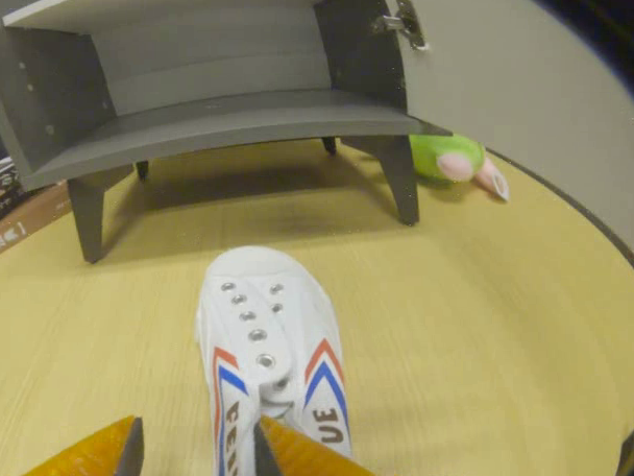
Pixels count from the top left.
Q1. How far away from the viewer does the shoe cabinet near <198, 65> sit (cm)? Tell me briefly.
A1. About 44.1 centimetres.

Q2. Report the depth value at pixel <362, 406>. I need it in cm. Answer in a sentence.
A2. The camera is 17.4 centimetres from pixel <362, 406>.

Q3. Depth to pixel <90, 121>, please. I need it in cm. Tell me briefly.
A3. Looks like 32.7 centimetres.

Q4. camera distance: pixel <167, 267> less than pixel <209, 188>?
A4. yes

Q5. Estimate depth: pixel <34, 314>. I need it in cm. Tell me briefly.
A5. Around 22.1 centimetres.

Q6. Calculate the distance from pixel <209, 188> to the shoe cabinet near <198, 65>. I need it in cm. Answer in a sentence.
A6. My estimate is 23.7 centimetres.

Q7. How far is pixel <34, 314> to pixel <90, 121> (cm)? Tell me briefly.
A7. Looks like 28.0 centimetres.

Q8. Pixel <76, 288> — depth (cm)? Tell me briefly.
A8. Approximately 25.7 centimetres.

